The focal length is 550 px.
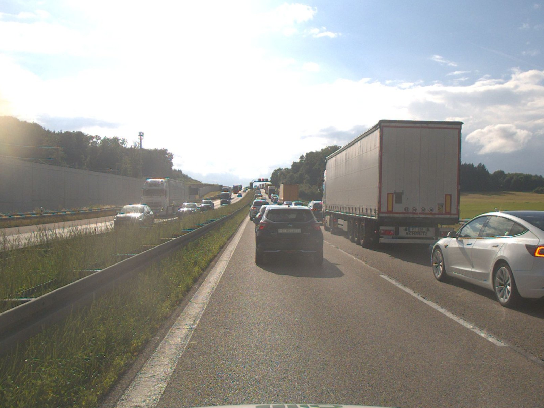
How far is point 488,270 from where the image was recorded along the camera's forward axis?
9229 millimetres

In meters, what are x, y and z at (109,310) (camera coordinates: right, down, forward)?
(-1.60, 1.00, 5.39)

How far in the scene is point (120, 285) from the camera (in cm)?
707

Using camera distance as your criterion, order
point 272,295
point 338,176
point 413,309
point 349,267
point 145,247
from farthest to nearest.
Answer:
point 338,176 → point 349,267 → point 145,247 → point 272,295 → point 413,309

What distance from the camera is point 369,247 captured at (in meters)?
19.5

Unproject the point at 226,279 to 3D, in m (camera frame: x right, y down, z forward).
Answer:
(-0.92, 1.45, 11.08)

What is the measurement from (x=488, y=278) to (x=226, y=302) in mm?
4435

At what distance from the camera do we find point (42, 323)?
14.8ft

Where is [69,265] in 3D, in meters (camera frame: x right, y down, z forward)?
(-2.31, 0.67, 6.29)

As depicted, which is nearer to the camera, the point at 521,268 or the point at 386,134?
the point at 521,268

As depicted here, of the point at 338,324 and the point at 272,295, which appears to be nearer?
the point at 338,324

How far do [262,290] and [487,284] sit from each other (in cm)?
387

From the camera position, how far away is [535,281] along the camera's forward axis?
796 cm

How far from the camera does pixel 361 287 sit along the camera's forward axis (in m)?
10.1

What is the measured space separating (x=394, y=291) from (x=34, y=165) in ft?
192

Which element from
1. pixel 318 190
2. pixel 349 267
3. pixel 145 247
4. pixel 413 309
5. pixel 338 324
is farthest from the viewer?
pixel 318 190

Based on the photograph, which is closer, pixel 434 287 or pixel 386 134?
pixel 434 287

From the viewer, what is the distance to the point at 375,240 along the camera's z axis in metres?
19.4

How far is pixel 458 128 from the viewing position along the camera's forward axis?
56.2 ft

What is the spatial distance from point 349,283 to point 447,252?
6.96ft

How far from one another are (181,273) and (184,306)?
1810 mm

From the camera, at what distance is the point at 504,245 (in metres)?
8.74

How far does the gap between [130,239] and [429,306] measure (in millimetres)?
5554
